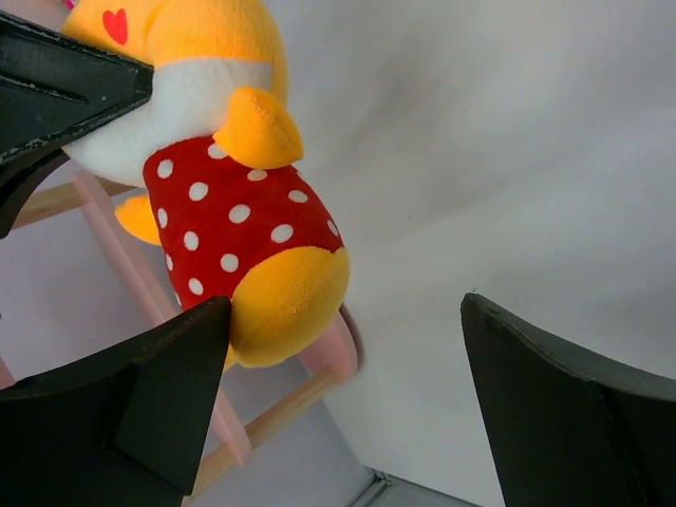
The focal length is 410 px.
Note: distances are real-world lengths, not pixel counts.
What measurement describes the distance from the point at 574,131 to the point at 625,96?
3.0 cm

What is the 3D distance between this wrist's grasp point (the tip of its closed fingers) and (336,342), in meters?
0.383

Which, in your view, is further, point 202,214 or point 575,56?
point 575,56

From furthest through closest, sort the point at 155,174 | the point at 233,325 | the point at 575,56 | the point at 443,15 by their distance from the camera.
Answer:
the point at 443,15 → the point at 575,56 → the point at 155,174 → the point at 233,325

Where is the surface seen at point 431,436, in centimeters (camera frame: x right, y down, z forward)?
(10.5, 21.8, 49.0)

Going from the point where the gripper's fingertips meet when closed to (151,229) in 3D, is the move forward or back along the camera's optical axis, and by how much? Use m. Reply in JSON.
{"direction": "forward", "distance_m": 0.055}

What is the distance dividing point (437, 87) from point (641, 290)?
0.600 ft

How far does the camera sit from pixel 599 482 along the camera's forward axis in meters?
0.070

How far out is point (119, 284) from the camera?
65.8 cm

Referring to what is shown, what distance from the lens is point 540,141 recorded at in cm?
25.0

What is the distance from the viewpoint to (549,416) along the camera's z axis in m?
0.085

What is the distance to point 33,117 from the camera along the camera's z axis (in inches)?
6.74

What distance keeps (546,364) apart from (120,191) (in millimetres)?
541

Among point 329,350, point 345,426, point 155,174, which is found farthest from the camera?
point 345,426

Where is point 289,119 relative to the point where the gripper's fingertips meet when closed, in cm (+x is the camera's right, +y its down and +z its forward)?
(-2.2, -7.1, 1.0)

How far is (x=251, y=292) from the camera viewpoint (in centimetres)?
14.7

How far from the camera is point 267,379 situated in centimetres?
72.3

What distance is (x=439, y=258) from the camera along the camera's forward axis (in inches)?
13.96

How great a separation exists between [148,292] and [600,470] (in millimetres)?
418

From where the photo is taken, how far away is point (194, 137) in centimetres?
16.8

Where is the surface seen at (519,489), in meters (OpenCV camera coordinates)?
(0.043, 0.058, 0.101)

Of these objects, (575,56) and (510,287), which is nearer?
(575,56)

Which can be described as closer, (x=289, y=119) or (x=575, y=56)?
(x=289, y=119)

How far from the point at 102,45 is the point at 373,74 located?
199mm

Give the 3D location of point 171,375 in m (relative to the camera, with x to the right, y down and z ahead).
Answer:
(-0.042, 0.030, 0.100)

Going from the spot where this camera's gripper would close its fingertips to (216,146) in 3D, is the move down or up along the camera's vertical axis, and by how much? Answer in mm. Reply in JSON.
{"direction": "up", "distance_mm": 62}

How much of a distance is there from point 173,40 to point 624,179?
0.235 m
